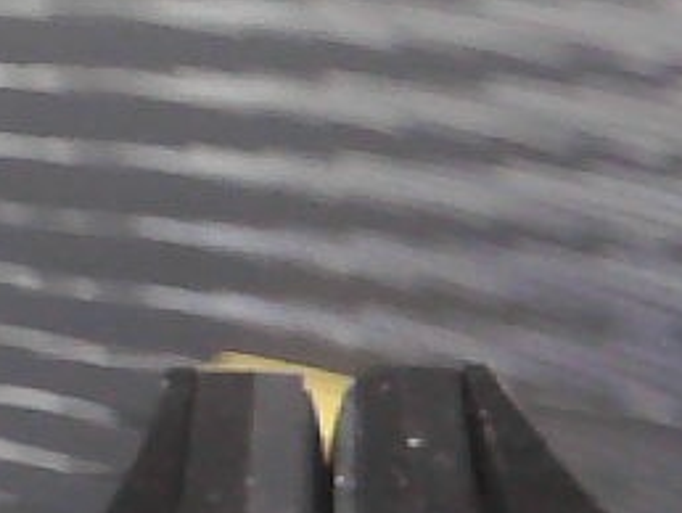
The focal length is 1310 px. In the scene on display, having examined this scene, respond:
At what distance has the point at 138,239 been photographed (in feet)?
0.933

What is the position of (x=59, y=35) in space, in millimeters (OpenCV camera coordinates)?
(-59, -47, 272)

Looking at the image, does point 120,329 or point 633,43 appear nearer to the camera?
point 633,43

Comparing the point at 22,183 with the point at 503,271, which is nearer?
the point at 503,271

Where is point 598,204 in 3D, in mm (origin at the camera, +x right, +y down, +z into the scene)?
(48, -10, 242)

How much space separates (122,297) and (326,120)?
0.068 metres

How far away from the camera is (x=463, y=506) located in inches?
3.51

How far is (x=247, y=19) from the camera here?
25.5 centimetres

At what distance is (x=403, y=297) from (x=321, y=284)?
18mm

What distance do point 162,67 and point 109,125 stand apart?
0.064ft

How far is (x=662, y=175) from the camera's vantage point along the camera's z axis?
23.5 cm

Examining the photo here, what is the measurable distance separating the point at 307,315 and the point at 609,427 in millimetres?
65

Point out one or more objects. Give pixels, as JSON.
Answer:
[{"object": "yellow toggle switch", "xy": [323, 390]}]

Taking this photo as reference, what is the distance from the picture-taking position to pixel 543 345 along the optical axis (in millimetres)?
257

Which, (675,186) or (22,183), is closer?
(675,186)

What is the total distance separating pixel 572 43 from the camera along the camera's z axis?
0.233 m

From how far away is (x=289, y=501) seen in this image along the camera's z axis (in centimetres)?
9.0

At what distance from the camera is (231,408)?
4.06 inches
